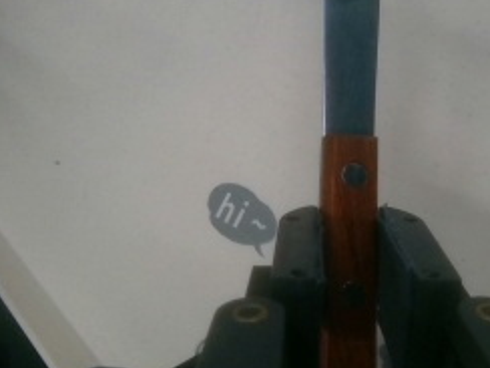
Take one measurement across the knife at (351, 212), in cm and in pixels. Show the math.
Real span ≈ 1.1 cm
Edge pixels: (322, 212), (376, 213)
Span in the image = √((376 - 322)² + (213 - 212)²) = 54 px
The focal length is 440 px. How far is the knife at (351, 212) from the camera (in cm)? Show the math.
Distance = focal length × real span / span in the image = 440 × 1.1 / 54 = 9.0 cm
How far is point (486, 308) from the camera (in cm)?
7.0
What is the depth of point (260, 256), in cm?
14.8
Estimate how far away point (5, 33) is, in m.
0.246
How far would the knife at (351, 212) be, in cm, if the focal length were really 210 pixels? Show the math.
Distance = focal length × real span / span in the image = 210 × 1.1 / 54 = 4.3 cm
